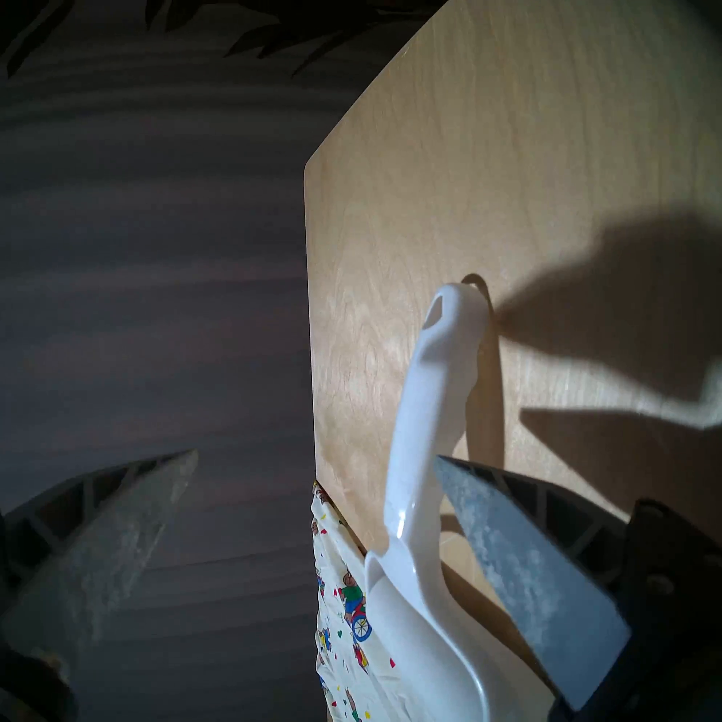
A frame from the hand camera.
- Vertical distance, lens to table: 10 cm
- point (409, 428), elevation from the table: 4 cm
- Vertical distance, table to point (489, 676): 4 cm
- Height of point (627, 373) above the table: 0 cm
